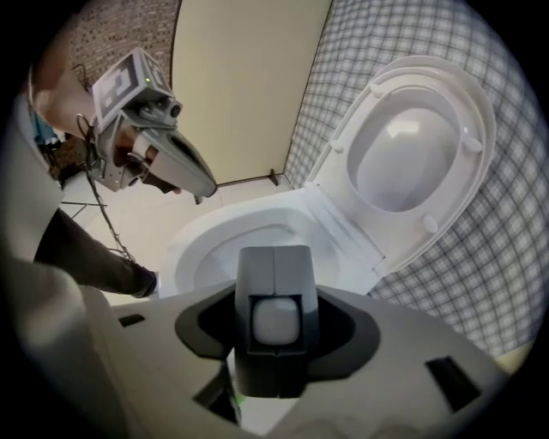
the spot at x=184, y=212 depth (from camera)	0.796 m
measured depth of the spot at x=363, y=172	0.324 m
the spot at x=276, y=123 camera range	0.867 m
